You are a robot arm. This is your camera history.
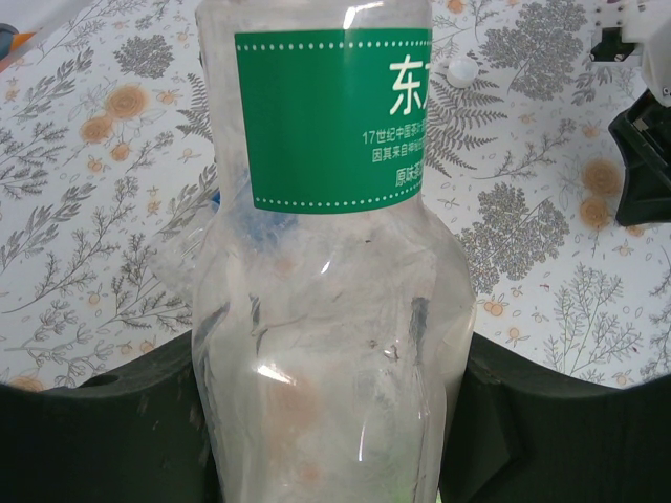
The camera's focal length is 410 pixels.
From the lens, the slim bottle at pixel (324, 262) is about 72 mm away.
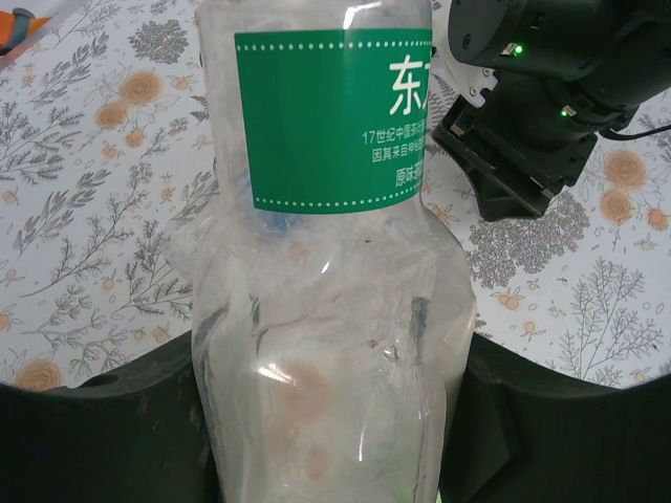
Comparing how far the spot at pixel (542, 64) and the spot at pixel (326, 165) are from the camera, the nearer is the spot at pixel (326, 165).
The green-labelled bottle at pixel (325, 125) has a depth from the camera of 75 mm.
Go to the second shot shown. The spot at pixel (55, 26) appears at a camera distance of 440 mm.
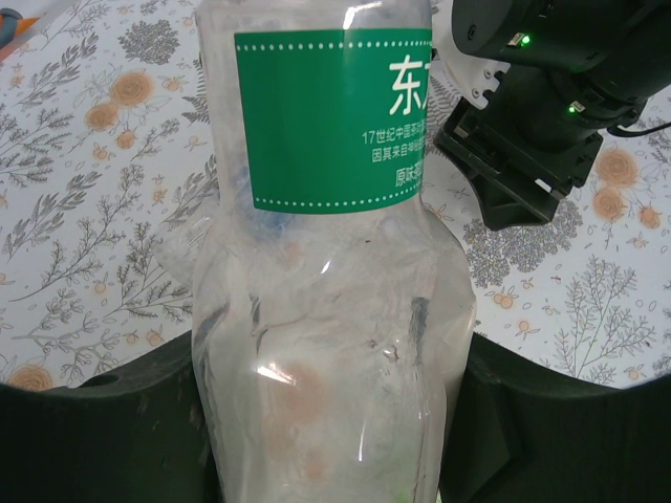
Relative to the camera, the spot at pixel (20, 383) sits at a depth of 335 mm.
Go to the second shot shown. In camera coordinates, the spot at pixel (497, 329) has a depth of 350 mm.
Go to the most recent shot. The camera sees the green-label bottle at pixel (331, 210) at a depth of 68 mm.
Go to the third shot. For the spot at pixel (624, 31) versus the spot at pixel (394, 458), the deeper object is the spot at pixel (624, 31).
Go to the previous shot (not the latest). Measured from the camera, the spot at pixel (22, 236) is 375 mm away.
